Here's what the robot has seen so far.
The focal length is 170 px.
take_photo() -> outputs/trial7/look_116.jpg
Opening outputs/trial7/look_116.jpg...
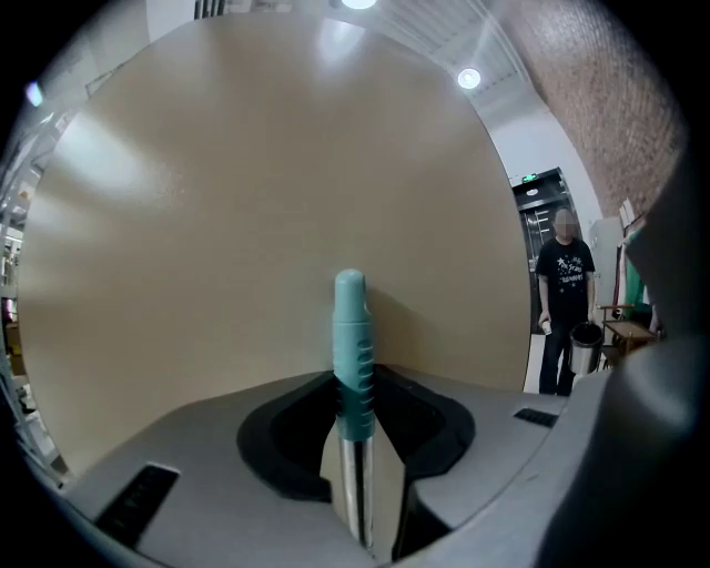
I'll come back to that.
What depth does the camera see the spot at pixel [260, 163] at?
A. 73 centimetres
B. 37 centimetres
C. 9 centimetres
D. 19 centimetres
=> C
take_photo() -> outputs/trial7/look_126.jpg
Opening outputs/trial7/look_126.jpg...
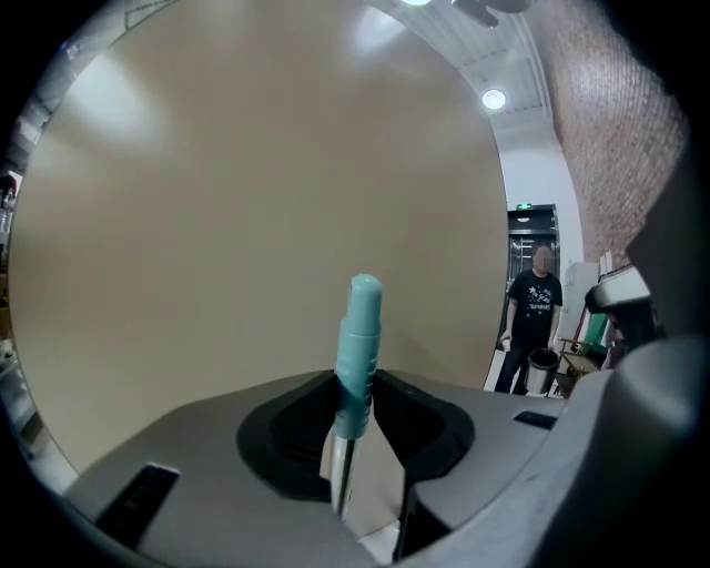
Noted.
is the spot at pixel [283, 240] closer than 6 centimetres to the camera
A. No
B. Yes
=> A
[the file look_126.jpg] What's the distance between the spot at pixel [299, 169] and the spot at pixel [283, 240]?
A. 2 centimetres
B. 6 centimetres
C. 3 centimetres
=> B
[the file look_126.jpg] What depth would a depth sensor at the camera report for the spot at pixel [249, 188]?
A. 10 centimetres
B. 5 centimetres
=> A
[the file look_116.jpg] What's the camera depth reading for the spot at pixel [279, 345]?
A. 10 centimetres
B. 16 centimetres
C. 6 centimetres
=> A
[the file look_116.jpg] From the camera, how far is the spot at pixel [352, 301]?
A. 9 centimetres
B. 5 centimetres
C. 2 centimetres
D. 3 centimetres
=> A
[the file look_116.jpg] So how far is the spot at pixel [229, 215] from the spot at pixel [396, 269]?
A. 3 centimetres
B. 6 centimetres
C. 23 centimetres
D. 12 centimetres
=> D
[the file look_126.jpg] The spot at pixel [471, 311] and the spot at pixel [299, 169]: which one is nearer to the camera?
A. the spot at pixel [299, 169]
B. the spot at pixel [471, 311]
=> A
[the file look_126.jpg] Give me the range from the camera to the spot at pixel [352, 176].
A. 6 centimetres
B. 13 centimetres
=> B
